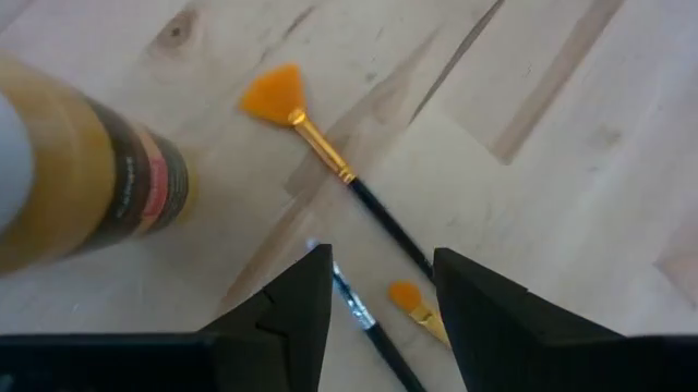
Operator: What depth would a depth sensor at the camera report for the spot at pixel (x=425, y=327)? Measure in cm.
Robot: roughly 13.7 cm
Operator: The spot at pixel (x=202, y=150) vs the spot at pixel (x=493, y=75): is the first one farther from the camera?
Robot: no
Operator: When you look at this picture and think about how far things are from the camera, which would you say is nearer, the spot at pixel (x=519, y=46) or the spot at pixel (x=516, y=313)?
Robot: the spot at pixel (x=516, y=313)
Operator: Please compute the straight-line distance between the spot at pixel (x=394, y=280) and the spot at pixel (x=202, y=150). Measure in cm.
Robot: roughly 8.4 cm
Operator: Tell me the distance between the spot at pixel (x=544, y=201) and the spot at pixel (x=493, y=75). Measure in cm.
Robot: roughly 5.7 cm
